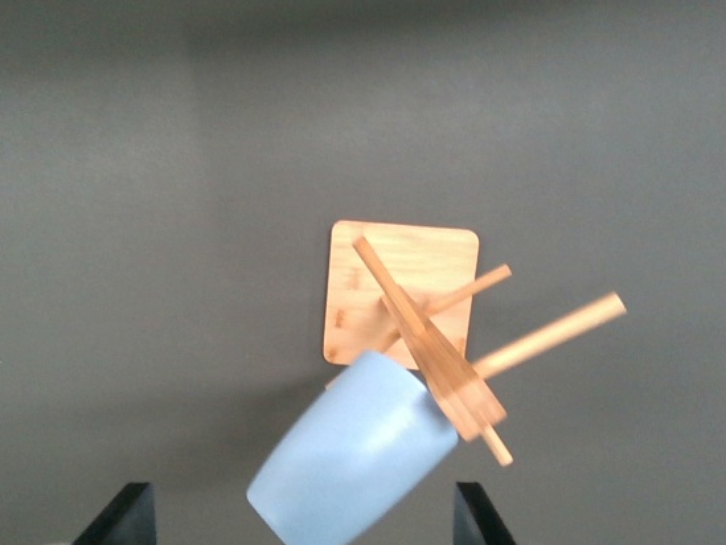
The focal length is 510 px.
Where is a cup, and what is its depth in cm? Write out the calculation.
Location: (374, 433)
Opposite edges: (275, 532), (423, 385)
Size in the image = √((423 - 275)² + (532 - 385)²) = 209 px
Actual size ≈ 10.8 cm
Depth = focal length × actual size / size in the image = 510 × 10.8 / 209 = 26.4 cm
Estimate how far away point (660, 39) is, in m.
0.525
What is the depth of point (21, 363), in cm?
60.0
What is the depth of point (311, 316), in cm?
58.6
